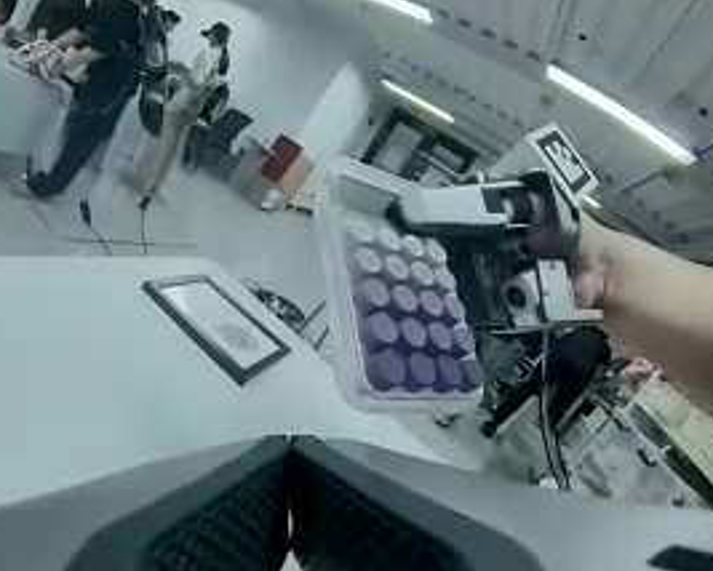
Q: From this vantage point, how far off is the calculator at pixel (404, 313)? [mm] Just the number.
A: 222
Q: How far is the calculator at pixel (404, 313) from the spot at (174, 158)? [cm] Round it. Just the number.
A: 343
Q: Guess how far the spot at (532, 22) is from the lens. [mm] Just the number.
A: 2834
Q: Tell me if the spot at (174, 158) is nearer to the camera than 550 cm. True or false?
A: true
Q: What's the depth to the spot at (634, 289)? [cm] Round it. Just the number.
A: 32
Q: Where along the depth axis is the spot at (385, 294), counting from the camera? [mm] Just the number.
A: 218
